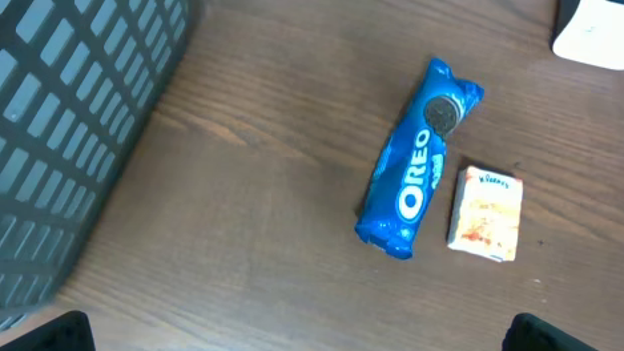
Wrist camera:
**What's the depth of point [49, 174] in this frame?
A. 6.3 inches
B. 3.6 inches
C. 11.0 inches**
C. 11.0 inches

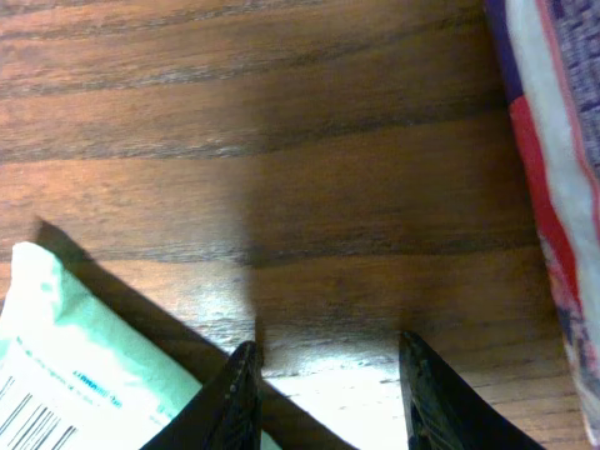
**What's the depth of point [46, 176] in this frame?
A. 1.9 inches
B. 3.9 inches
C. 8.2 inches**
B. 3.9 inches

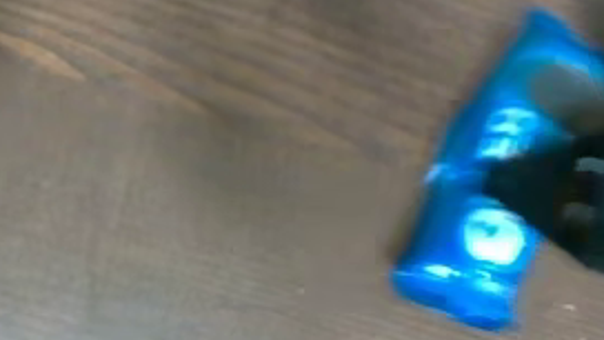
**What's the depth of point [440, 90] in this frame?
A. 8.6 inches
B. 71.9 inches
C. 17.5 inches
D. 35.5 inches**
C. 17.5 inches

